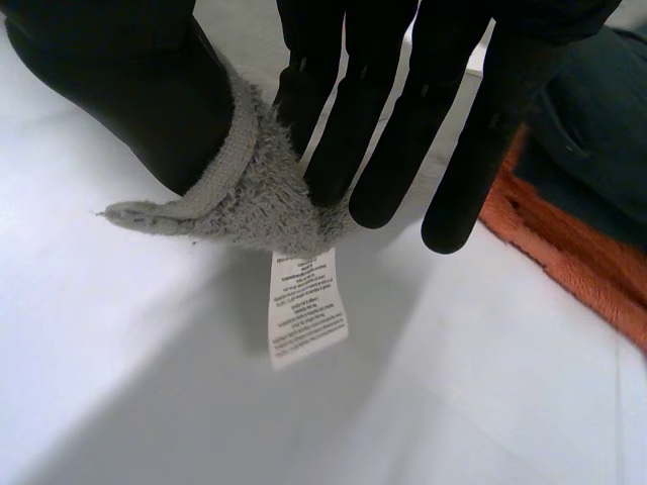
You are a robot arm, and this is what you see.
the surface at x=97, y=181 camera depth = 0.20 m
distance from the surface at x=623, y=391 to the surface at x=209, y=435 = 0.22 m
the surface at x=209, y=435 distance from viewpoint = 0.15 m
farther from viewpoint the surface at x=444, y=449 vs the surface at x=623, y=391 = The surface at x=623, y=391
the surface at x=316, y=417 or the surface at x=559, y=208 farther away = The surface at x=559, y=208
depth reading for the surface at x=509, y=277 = 0.24 m
